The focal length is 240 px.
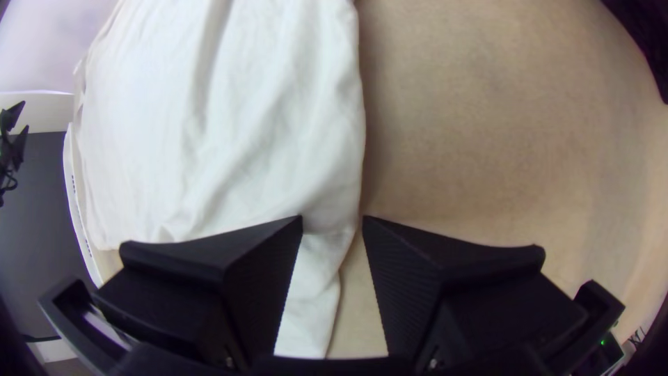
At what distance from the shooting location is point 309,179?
0.115 metres

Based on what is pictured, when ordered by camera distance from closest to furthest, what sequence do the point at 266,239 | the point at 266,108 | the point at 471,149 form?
the point at 266,239 < the point at 471,149 < the point at 266,108

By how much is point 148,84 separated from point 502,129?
0.290 metres

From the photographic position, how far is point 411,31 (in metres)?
0.106

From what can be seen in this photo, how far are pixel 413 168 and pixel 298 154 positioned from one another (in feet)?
0.190

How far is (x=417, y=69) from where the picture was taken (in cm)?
10.8

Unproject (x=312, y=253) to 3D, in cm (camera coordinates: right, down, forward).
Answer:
(-1.3, 5.3, 12.9)

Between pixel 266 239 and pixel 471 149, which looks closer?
pixel 266 239

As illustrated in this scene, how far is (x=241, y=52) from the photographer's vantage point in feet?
0.454

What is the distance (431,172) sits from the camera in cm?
11.0

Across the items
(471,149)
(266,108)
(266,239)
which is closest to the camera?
(266,239)

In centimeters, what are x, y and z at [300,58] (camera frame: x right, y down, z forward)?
(-1.9, -5.7, 12.5)

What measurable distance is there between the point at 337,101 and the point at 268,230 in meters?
0.068

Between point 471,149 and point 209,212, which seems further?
point 209,212

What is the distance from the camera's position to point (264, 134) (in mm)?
132

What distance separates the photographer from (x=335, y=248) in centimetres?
12.4

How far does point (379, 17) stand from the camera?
0.110 metres

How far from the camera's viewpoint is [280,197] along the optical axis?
0.403ft

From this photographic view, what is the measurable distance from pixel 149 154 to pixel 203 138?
0.301 ft

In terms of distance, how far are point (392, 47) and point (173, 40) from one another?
0.637ft

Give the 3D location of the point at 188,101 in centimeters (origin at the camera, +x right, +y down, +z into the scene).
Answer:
(-11.3, -4.5, 15.7)

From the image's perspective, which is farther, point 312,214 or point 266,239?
point 312,214

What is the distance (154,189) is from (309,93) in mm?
185
